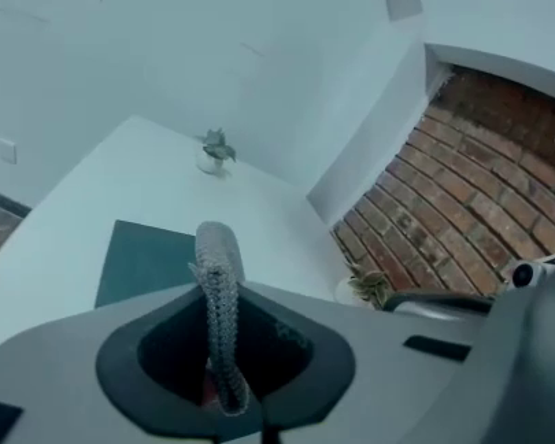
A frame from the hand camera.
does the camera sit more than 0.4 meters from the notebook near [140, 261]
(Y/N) N
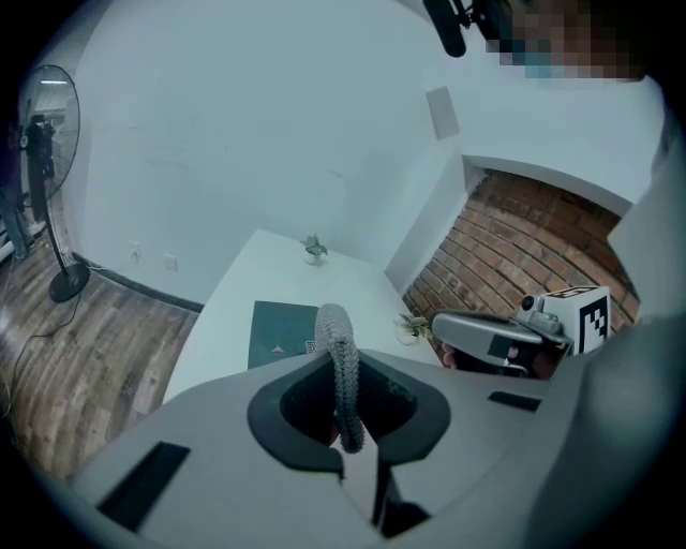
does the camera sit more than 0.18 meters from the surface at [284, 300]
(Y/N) Y
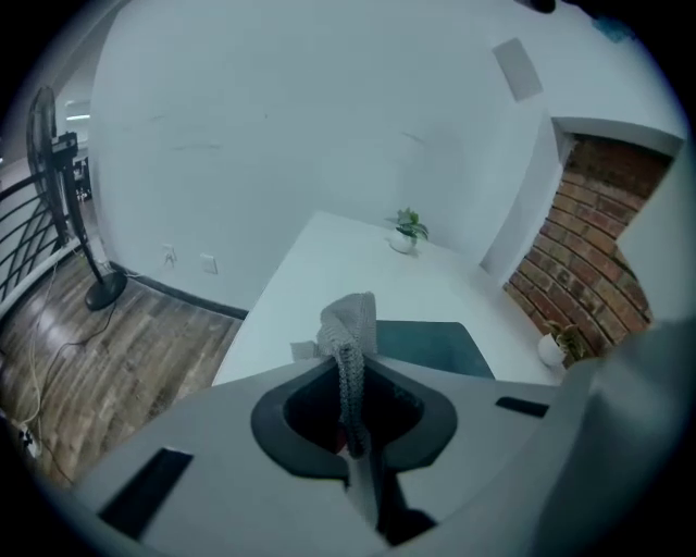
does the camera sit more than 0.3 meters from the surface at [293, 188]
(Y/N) Y
